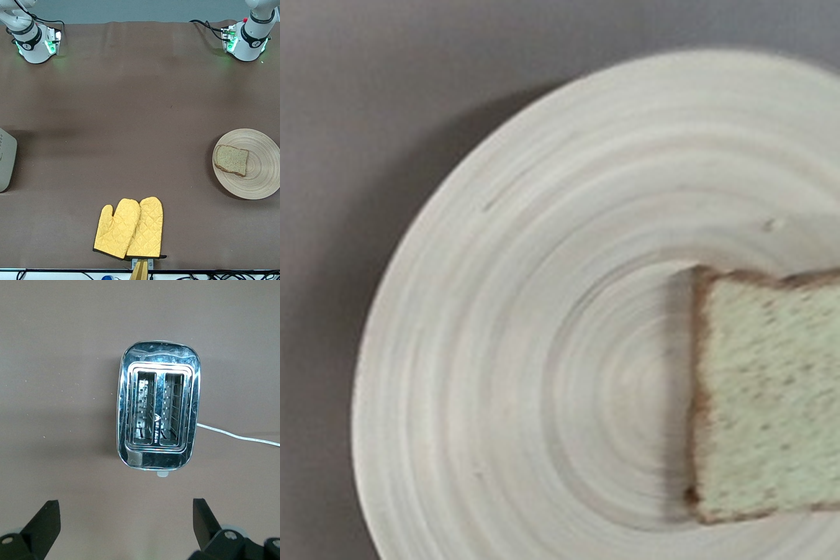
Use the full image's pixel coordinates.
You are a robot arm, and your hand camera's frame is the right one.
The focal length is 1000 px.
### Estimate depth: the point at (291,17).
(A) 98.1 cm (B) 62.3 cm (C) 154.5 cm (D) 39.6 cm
D

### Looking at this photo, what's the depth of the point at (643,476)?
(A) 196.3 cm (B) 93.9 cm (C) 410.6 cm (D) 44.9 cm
D

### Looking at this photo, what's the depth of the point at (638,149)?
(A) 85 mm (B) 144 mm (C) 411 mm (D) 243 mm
C

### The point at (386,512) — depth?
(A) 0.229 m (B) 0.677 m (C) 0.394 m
C

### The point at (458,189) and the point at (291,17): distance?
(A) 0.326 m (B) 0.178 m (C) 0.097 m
C

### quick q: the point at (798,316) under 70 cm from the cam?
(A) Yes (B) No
A

